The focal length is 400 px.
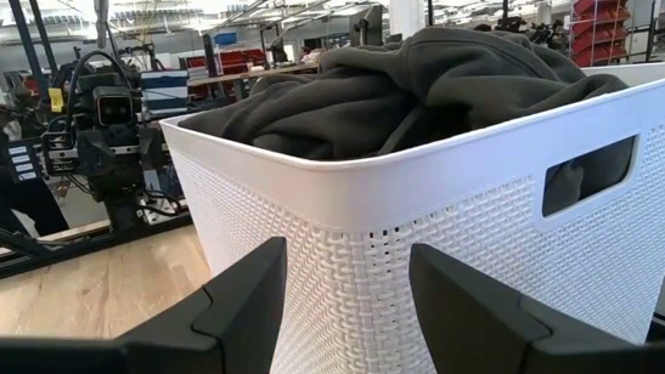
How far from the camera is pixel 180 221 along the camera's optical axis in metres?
0.720

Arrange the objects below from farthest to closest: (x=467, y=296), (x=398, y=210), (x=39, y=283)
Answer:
(x=39, y=283)
(x=398, y=210)
(x=467, y=296)

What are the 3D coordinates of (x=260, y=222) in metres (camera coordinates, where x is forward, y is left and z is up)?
(0.191, 0.035, -0.018)

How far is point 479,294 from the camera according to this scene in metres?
0.074

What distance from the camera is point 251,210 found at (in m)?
0.196

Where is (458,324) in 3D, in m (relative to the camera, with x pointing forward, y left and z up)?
(0.078, -0.025, -0.027)

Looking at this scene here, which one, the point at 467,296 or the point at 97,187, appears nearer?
the point at 467,296

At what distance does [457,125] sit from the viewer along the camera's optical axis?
0.265 m

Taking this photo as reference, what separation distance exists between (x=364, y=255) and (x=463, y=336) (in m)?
0.064

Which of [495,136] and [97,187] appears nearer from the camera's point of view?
[495,136]

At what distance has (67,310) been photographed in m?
0.479

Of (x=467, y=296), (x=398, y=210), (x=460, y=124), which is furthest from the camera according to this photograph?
(x=460, y=124)

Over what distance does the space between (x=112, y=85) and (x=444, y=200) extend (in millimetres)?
563

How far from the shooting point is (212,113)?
12.11 inches

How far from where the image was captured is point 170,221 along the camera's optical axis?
27.99 inches

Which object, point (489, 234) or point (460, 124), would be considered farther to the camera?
point (460, 124)

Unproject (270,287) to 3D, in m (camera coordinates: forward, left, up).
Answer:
(0.086, 0.014, -0.022)

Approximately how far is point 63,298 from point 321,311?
51.4cm

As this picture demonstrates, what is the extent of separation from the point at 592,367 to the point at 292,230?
0.124m

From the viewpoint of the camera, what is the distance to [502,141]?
139 millimetres

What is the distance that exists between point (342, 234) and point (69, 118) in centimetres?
51.7

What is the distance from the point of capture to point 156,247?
64.0cm

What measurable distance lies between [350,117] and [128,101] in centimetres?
40.6
